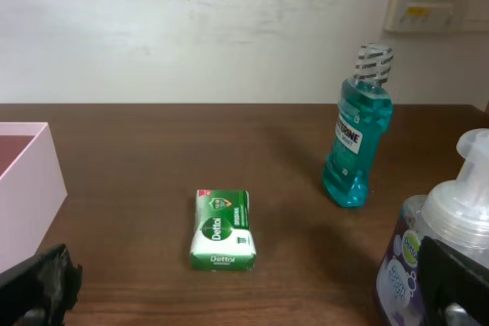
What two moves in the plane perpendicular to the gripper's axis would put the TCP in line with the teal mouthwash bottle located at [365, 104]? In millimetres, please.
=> 130 millimetres to the right and 32 millimetres down.
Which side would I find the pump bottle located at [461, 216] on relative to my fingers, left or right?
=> Right.
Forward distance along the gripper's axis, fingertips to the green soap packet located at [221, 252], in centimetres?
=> 14.7 centimetres.
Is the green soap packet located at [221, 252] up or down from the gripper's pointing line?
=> Down.
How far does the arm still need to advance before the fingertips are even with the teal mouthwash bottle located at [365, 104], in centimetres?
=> 24.3 centimetres.
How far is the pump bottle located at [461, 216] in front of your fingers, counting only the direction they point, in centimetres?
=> 8.6 centimetres.
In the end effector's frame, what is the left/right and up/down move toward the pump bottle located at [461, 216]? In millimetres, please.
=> 134 millimetres to the right and 49 millimetres down.
